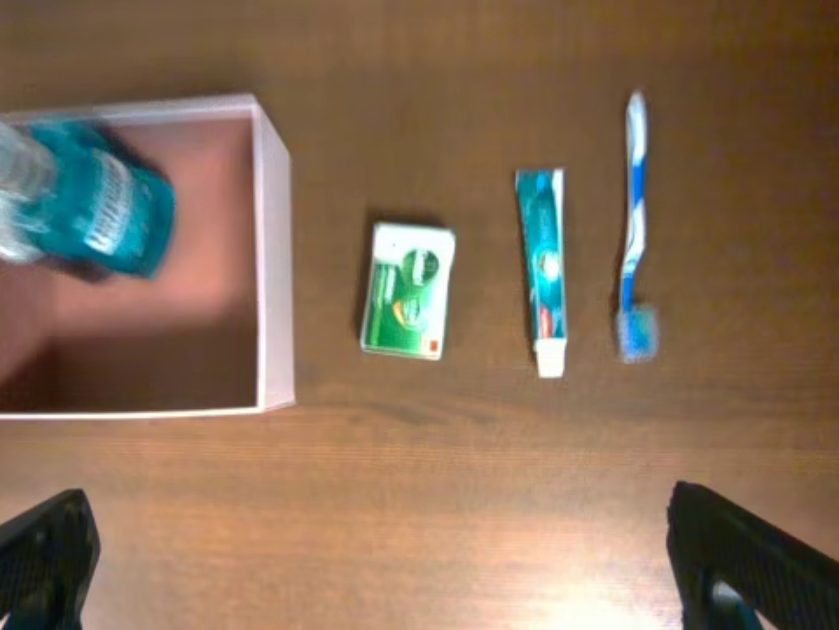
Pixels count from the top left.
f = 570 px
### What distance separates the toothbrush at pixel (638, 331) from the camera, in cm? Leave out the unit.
39.0

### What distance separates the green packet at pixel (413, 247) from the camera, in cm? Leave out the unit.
39.5

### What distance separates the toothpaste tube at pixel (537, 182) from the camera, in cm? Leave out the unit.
41.0

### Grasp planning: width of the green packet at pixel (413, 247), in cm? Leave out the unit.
5.4

